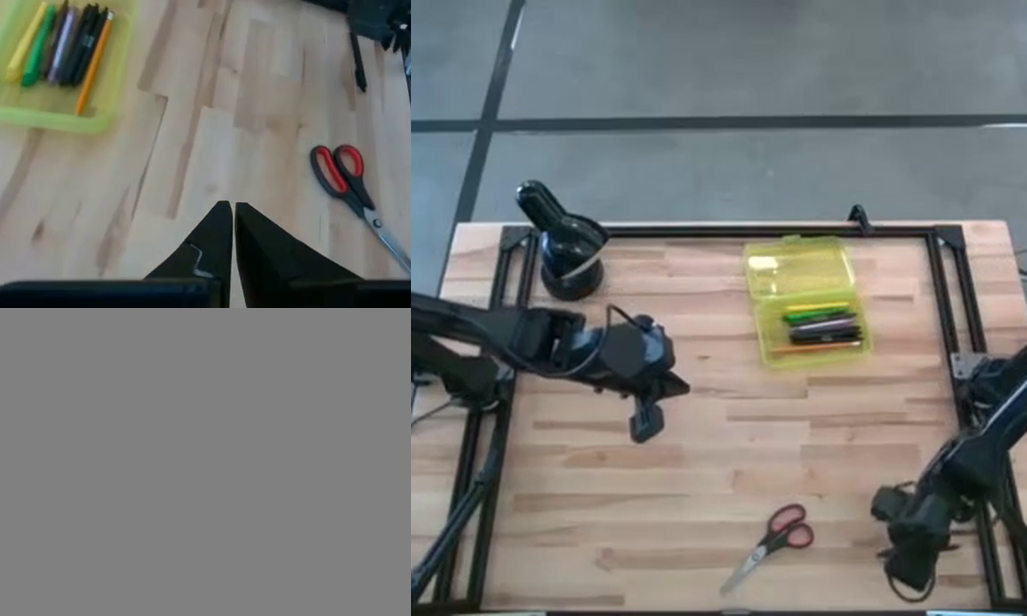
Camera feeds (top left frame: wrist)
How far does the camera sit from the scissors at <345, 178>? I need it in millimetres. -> 386
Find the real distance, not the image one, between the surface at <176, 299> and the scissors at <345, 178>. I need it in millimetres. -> 395
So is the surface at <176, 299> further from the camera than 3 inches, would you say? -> No
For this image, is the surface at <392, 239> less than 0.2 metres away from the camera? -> No
